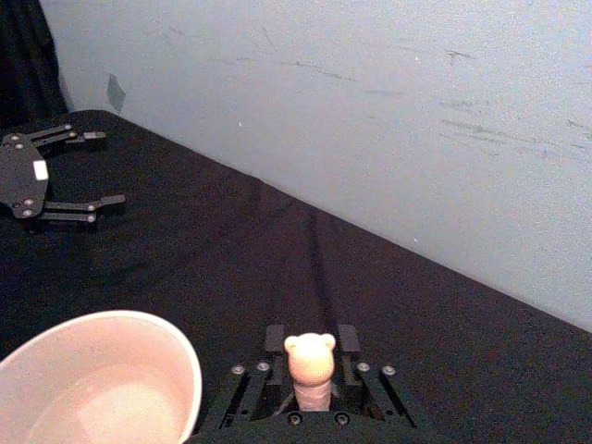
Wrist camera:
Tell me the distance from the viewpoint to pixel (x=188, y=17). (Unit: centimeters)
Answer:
approximately 50.5 centimeters
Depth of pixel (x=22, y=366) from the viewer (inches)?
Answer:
approximately 9.3 inches
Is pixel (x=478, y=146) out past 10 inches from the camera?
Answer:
yes
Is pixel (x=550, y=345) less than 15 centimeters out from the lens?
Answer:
no
